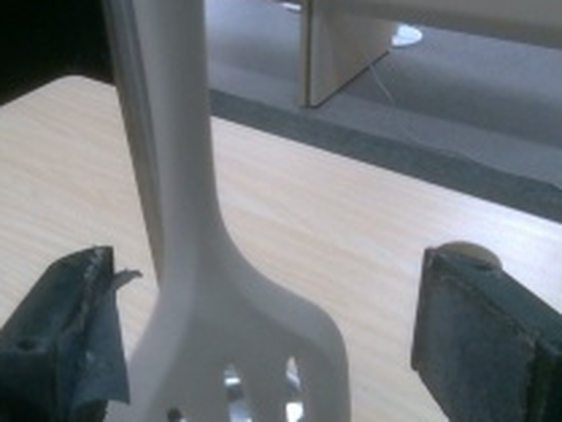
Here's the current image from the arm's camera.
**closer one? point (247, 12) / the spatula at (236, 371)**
The spatula at (236, 371)

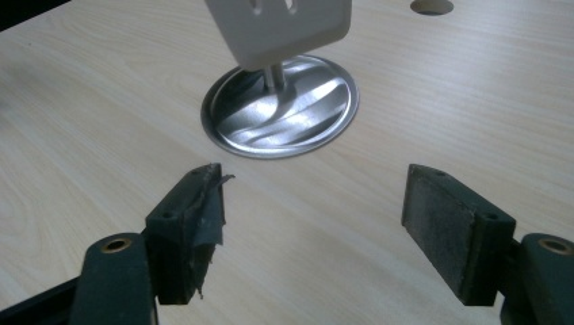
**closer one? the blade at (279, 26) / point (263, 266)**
The blade at (279, 26)

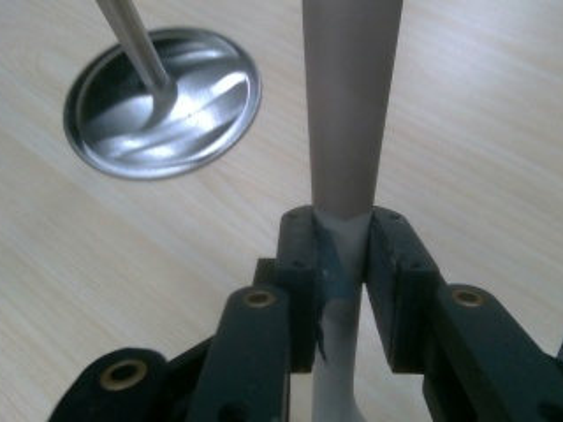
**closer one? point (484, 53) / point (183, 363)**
Point (183, 363)

